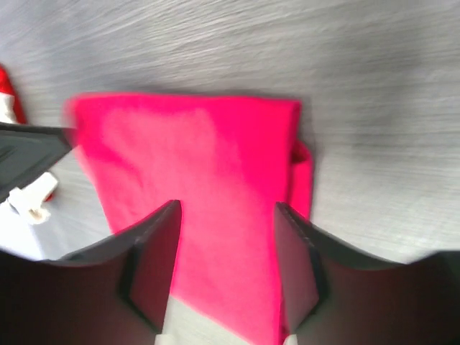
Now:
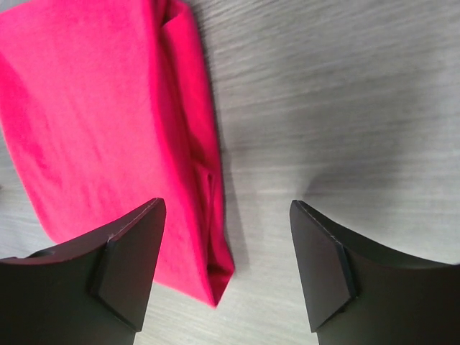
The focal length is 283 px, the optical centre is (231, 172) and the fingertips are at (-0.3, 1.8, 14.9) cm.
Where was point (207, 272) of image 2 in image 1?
[279, 329]
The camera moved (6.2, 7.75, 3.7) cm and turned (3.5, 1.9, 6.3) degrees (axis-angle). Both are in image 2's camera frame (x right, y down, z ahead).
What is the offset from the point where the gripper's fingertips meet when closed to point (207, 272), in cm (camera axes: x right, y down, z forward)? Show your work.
In image 1: (279, 329)
Lens distortion: small
Corrected for the turn = (279, 329) rotated by (-3.5, -1.9, -6.3) degrees = (289, 345)
Shift in x = 289 - 207 = 82 px
Pixels from centre = 289 - 231 = 58 px
Depth = (focal length * move right - pixels from centre * move ahead) / shift = (283 * 6.2 - 58 * 3.7) / 82 = (1754.6 - 214.6) / 82 = 1540 / 82 = 18.8 cm
Right of the camera = (x - centre x) * depth / focal length = (207 - 231) * 18.8 / 283 = -1.6 cm
Down from the camera = (y - centre y) * depth / focal length = (272 - 172) * 18.8 / 283 = 6.6 cm
Offset = (right, down, depth) - fingertips = (-1.6, 6.6, 18.8) - (-0.3, 1.8, 14.9) = (-1.3, 4.8, 3.9) cm
Between the fingers? no
